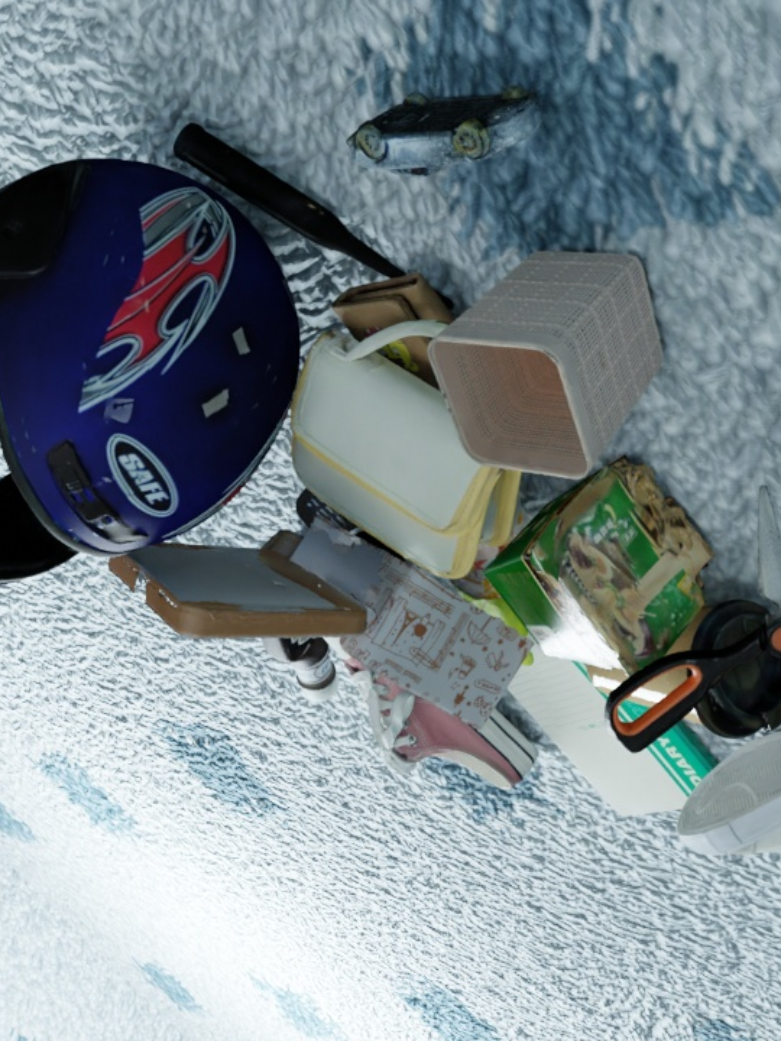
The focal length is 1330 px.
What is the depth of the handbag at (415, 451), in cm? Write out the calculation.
Edge pixels: (440, 322), (440, 578)
True size ≈ 16.6 cm
Size in the image = 578 - 322 = 256 px
Depth = focal length · true size / size in the image = 1330 · 16.6 / 256 = 86.2 cm
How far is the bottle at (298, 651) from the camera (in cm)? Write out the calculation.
Edge pixels: (267, 541), (314, 703)
True size ≈ 15.2 cm
Size in the image = √((314 - 267)² + (703 - 541)²) = 169 px
Depth = focal length · true size / size in the image = 1330 · 15.2 / 169 = 119.6 cm
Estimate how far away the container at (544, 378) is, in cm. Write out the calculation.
Edge pixels: (429, 361), (662, 361)
True size ≈ 13.5 cm
Size in the image = 662 - 429 = 233 px
Depth = focal length · true size / size in the image = 1330 · 13.5 / 233 = 77.1 cm
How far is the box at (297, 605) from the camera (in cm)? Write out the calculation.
Edge pixels: (114, 560), (511, 680)
True size ≈ 29.5 cm
Size in the image = √((511 - 114)² + (680 - 560)²) = 415 px
Depth = focal length · true size / size in the image = 1330 · 29.5 / 415 = 94.5 cm
